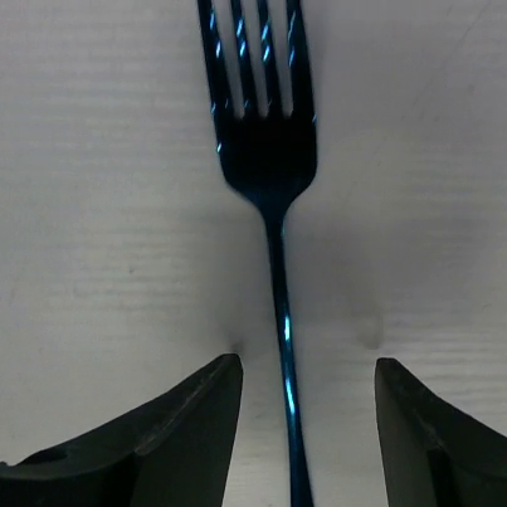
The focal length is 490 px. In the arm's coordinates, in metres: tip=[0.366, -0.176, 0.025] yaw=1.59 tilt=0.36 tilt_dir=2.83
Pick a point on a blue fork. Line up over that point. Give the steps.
Blue fork: at (283, 354)
Going straight down, the gripper lands at: (306, 358)
Error right in the picture ≈ -0.007 m
Error up in the picture ≈ 0.003 m
Picture right, in the arm's axes = (cos(yaw), sin(yaw)) = (cos(1.59), sin(1.59)) = (-0.019, 1.000)
Picture up, in the arm's axes = (-sin(yaw), cos(yaw)) = (-1.000, -0.019)
Move = error right × picture right + error up × picture up = -0.007 × (-0.019, 1.000) + 0.003 × (-1.000, -0.019) = (-0.003, -0.007) m
Goal = tip + move = (0.366, -0.176) + (-0.003, -0.007) = (0.363, -0.183) m
Distance to move = √((-0.003)² + (-0.007)²) = 0.008 m
Lined up before moving (within 0.02 m)? 0.008 < 0.02, so yes
